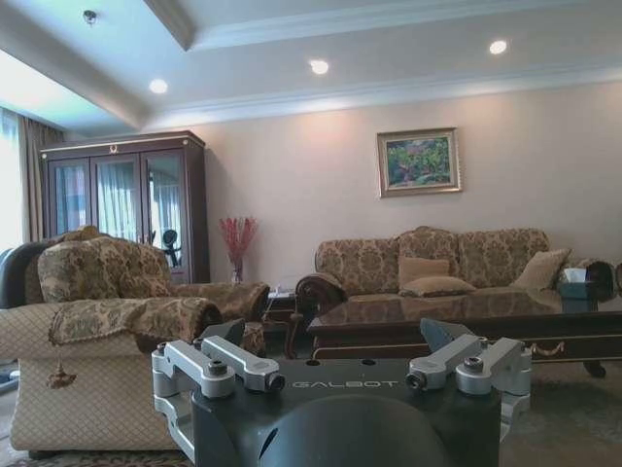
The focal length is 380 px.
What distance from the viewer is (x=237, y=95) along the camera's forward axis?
3.996 meters

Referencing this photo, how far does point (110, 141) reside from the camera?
370.6 centimetres

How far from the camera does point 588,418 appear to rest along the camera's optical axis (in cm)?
173.6

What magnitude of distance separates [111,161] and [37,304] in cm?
242.7

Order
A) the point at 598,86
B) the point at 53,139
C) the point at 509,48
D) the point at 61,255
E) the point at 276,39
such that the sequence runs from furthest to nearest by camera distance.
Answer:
the point at 53,139 > the point at 598,86 > the point at 509,48 > the point at 276,39 > the point at 61,255

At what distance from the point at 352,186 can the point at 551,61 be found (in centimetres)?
225.3

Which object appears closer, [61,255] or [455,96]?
[61,255]

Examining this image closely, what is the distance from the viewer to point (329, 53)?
328.9 cm

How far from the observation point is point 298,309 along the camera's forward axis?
9.838 ft

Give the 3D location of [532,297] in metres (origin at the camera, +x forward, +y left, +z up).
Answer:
(2.117, -1.226, -0.328)

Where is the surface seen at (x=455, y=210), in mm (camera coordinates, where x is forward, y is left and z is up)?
(3776, -1416, 274)

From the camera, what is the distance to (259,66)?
3425 mm

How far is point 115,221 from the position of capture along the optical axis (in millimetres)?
3781

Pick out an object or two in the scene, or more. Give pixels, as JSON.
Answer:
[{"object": "coffee table", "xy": [466, 315]}]

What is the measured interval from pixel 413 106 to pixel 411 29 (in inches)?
37.99

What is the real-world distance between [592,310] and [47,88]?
3982 millimetres

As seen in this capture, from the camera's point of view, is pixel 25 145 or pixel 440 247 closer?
pixel 440 247

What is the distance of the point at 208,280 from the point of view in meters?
3.794
